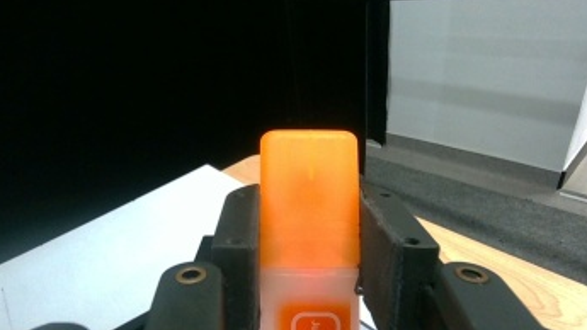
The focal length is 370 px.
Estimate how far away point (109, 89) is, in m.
0.85
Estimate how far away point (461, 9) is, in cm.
135.9
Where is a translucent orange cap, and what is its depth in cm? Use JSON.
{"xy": [308, 157], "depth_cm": 9.4}
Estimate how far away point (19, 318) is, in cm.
35.7
